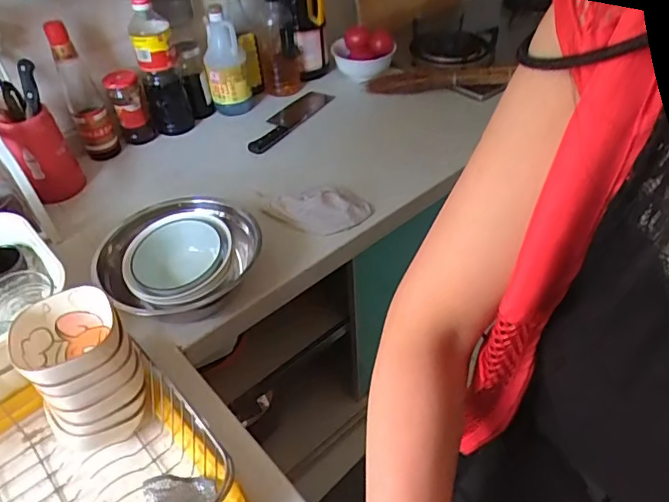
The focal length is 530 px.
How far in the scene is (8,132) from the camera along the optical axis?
0.84 metres

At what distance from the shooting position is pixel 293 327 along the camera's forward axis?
3.477 feet

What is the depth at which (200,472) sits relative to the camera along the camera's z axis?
537 millimetres

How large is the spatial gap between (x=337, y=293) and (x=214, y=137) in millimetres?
413

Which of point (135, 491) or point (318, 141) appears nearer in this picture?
point (135, 491)

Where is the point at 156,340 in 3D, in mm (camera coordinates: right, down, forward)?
(-237, 119, 701)

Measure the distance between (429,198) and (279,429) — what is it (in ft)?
2.17

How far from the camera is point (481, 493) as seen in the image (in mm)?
443

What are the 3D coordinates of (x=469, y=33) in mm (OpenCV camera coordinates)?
(354, -571, 1378)

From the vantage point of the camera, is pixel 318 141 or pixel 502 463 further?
pixel 318 141

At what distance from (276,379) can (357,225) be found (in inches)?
16.09

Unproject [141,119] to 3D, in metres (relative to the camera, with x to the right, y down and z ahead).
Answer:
(-0.381, -0.260, 1.038)

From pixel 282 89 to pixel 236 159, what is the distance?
258 mm

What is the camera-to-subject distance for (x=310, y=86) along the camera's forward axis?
3.990ft

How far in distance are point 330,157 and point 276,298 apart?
425 mm

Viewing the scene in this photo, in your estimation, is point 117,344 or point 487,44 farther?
point 487,44

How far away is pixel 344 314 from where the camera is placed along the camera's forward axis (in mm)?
1155

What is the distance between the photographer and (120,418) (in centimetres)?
55.3

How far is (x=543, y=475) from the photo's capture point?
1.223 ft

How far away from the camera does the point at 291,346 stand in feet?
3.51

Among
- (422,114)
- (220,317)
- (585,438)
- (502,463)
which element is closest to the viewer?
(585,438)

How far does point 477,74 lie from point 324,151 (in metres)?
0.41

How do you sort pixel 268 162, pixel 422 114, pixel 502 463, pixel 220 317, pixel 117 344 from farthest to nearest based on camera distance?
pixel 422 114 > pixel 268 162 > pixel 220 317 > pixel 117 344 > pixel 502 463
